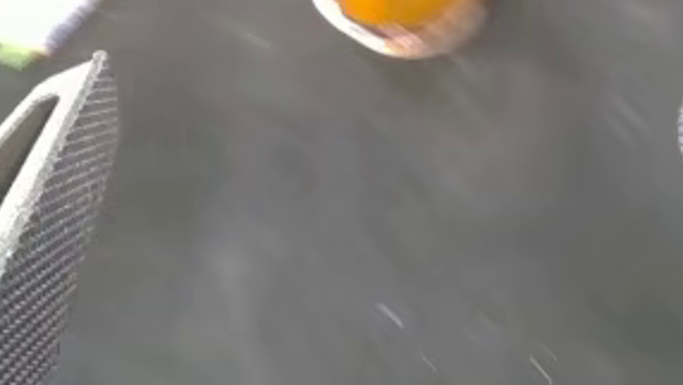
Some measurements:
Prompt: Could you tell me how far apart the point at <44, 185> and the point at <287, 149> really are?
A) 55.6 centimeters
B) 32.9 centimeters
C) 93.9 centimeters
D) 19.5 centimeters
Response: D

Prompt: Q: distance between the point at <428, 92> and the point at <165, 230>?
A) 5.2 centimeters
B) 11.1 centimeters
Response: B

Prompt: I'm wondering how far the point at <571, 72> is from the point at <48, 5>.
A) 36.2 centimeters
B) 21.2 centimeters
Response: B

